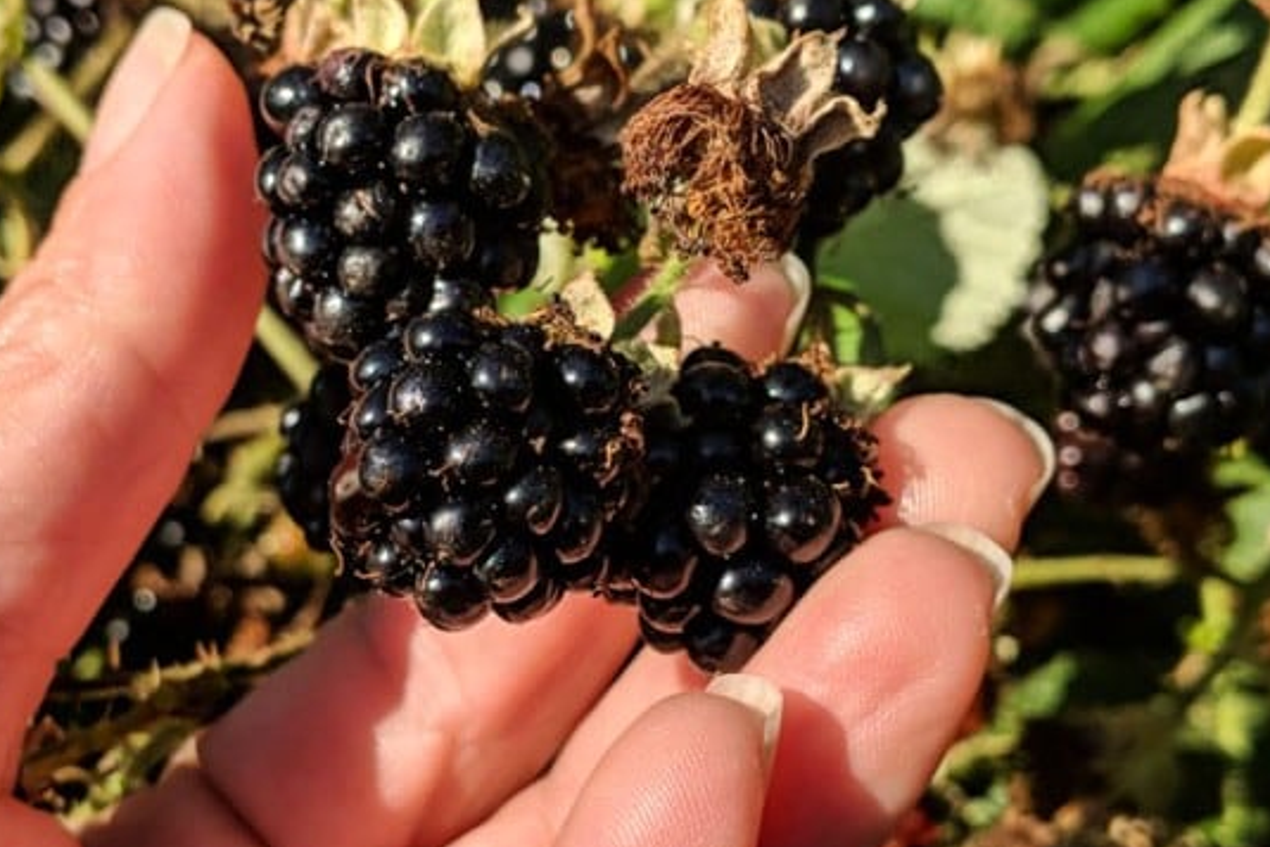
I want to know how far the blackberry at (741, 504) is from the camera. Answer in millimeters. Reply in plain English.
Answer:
It's roughly 184 millimeters from the lens.
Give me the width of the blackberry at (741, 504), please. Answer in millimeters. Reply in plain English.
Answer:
About 18 millimeters, judging by the image.
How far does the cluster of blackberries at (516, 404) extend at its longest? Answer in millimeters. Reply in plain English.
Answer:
I'd put the cluster of blackberries at (516, 404) at 51 millimeters.
